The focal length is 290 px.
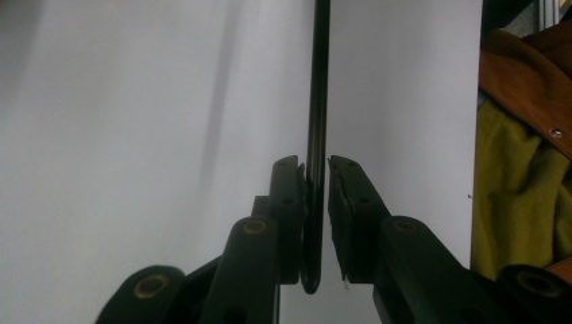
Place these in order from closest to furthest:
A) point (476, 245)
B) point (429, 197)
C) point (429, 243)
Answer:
1. point (429, 243)
2. point (429, 197)
3. point (476, 245)

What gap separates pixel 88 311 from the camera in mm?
131

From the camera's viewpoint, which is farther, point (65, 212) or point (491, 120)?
point (491, 120)

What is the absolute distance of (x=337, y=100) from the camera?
0.547 ft

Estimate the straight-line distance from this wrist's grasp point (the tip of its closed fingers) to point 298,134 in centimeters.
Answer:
5.2

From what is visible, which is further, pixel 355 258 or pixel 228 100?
pixel 228 100

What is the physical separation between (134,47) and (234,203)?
97 millimetres

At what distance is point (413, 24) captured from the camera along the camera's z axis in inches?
7.22

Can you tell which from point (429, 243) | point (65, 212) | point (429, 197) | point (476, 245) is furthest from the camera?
point (476, 245)

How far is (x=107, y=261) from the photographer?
0.443 feet

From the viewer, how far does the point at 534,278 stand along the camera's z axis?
0.185 ft

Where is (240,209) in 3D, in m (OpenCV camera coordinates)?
(-0.023, 0.024, 0.149)

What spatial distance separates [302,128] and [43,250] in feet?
0.45

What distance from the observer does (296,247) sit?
0.255 ft

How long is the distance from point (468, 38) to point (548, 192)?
5.02 inches

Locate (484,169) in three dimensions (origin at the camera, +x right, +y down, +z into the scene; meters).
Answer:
(0.165, 0.006, 0.242)

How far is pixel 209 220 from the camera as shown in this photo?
0.14 m

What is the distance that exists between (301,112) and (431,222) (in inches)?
3.74

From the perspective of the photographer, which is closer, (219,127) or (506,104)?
(219,127)

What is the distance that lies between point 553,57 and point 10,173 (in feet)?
1.42

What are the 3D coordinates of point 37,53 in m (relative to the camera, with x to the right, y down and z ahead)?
(-0.124, -0.054, 0.145)

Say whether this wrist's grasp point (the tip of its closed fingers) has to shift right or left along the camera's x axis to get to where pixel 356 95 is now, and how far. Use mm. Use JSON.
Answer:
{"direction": "right", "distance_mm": 31}

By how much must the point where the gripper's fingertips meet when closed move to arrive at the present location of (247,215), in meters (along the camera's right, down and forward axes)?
(-0.029, 0.020, 0.035)

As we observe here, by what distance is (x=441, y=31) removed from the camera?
186 millimetres

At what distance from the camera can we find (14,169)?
0.443 feet

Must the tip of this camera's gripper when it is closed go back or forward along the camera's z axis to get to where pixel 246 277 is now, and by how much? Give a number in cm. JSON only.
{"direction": "back", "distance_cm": 5.7}

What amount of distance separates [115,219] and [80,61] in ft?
0.27
